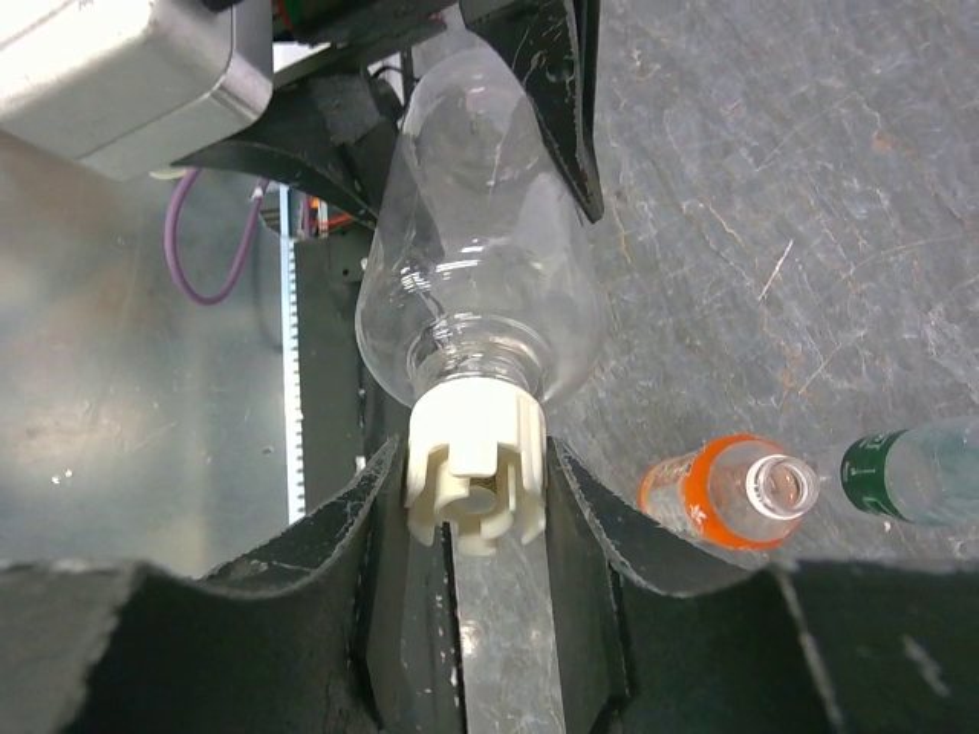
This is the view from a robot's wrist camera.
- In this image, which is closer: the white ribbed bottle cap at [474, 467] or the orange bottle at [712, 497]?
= white ribbed bottle cap
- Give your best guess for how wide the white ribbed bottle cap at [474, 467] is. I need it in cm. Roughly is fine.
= 3
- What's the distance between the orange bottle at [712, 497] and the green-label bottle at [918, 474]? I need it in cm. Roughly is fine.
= 15
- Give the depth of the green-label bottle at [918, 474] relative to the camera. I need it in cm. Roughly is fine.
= 36
